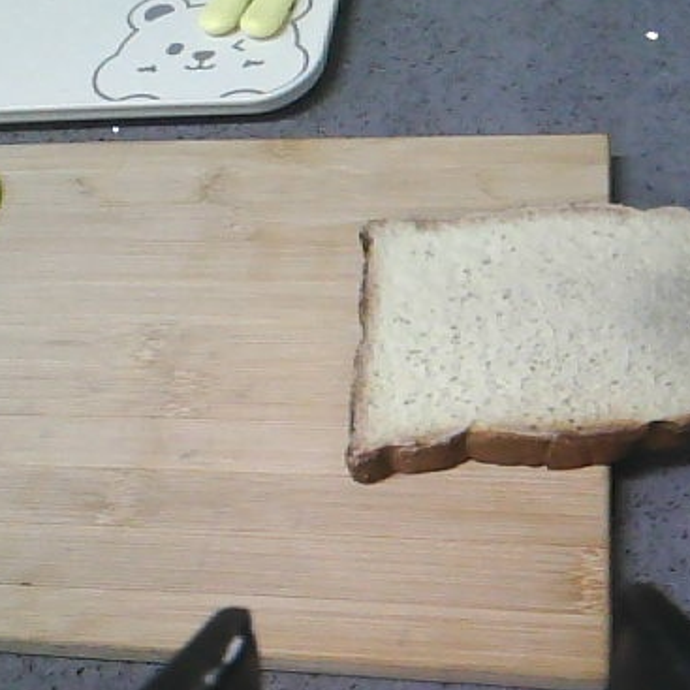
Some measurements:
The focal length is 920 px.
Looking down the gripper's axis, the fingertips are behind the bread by 21.2 cm.
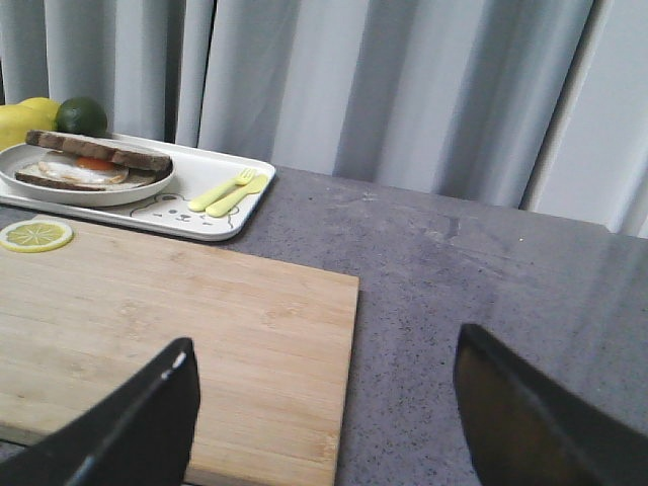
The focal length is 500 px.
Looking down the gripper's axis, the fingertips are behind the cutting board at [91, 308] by 23.7 cm.
